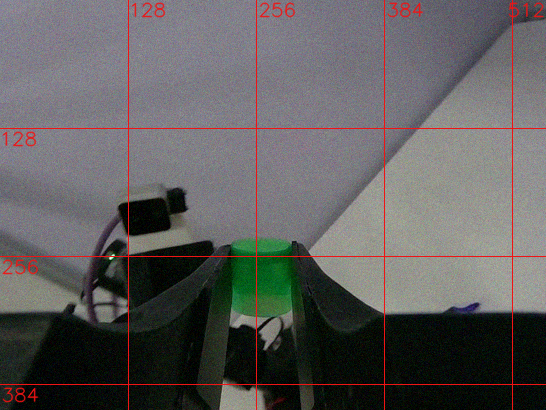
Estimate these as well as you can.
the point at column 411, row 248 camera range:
508 millimeters
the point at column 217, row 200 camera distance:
742 millimeters
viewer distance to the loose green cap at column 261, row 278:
132 millimeters
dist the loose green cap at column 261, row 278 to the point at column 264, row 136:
587 millimeters
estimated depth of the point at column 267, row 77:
646 millimeters
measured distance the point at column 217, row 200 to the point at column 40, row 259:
408 millimeters
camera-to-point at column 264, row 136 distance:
693 millimeters
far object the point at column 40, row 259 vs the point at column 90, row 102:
the point at column 40, row 259
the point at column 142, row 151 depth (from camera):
673 millimeters
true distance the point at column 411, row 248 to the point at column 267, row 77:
407 millimeters
